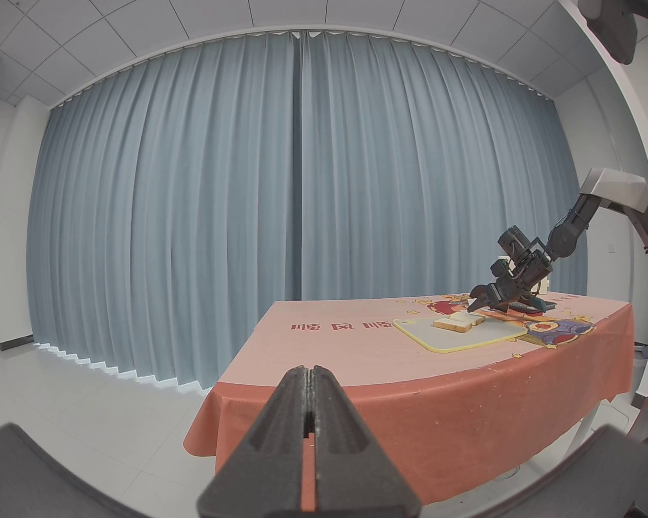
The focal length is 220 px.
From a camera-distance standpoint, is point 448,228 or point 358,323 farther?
point 448,228

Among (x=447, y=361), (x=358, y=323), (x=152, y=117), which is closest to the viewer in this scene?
(x=447, y=361)

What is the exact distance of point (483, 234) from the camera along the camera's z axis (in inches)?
55.79

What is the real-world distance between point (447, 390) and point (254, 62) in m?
2.063

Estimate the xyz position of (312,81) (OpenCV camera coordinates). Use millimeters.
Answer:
(-51, -1272, 1283)

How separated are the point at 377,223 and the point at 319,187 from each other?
1.381ft

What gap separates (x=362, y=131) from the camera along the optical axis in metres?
1.312

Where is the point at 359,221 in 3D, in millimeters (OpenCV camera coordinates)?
(220, -229, 1317)

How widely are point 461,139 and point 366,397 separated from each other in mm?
1890

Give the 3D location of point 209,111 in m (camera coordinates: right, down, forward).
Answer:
(-0.766, -1.031, 1.188)

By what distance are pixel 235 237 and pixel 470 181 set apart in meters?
1.699

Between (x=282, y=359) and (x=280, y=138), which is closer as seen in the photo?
(x=282, y=359)

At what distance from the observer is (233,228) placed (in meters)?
1.250

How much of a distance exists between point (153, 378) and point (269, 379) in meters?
1.688

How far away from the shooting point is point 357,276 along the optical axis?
131.6 cm

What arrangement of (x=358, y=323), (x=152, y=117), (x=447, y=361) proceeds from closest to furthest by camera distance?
(x=447, y=361)
(x=358, y=323)
(x=152, y=117)

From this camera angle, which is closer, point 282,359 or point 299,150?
point 282,359

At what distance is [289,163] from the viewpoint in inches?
49.28

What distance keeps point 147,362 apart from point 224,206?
4.266 feet

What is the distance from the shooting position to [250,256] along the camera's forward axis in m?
1.237

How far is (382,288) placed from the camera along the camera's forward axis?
52.36 inches

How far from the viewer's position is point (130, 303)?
115.5 cm

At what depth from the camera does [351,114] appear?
1.318 m
